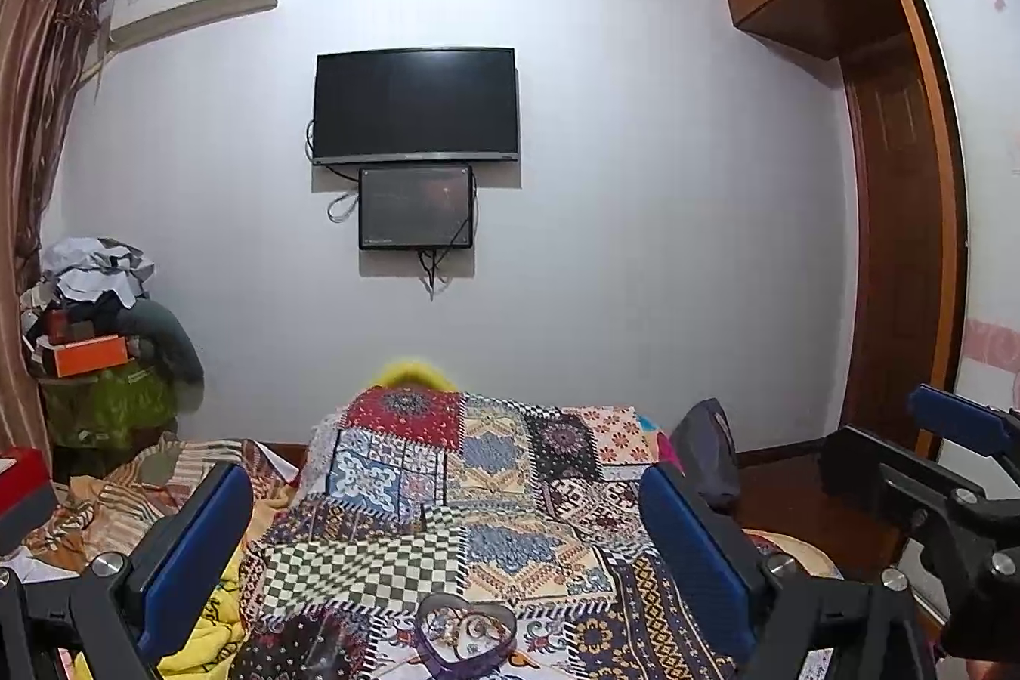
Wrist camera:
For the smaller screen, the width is 0.4 m.
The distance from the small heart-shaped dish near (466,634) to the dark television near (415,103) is 1.5 m.
